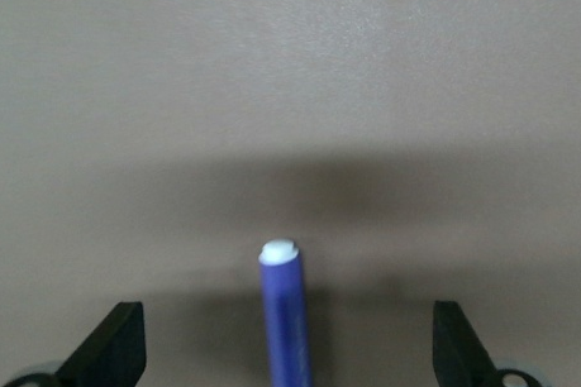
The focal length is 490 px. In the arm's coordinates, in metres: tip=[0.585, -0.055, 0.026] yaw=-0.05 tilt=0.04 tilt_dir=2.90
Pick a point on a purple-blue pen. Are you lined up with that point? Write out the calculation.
Purple-blue pen: at (281, 264)
Spot straight below the gripper: (296, 282)
Offset right in the picture ≈ -0.006 m
Offset up in the picture ≈ 0.008 m
Picture right, in the arm's axes = (cos(yaw), sin(yaw)) = (cos(-0.05), sin(-0.05)) = (0.999, -0.050)
Picture up, in the arm's axes = (-sin(yaw), cos(yaw)) = (0.050, 0.999)
Move = offset right × picture right + offset up × picture up = -0.006 × (0.999, -0.050) + 0.008 × (0.050, 0.999) = (-0.006, 0.008) m
Goal = tip + move = (0.585, -0.055) + (-0.006, 0.008) = (0.579, -0.047) m
Distance to move = √((-0.006)² + 0.008²) = 0.010 m
Lined up (within 0.02 m)? 0.010 < 0.02, so yes
